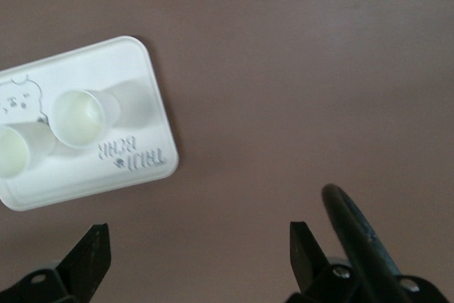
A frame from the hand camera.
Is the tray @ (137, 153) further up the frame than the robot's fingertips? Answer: Yes.
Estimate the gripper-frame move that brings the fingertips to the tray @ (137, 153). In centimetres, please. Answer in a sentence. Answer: Go 11.6 centimeters left, 3.7 centimeters down and 31.8 centimeters forward.
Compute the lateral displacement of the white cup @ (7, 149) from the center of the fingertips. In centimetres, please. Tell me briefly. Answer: Estimate: 28.2 centimeters left.
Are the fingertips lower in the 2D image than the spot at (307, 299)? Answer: No.
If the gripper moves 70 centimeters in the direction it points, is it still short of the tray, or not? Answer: No.
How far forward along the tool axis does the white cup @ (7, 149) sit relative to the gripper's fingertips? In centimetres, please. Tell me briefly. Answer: 26.1 centimeters ahead.
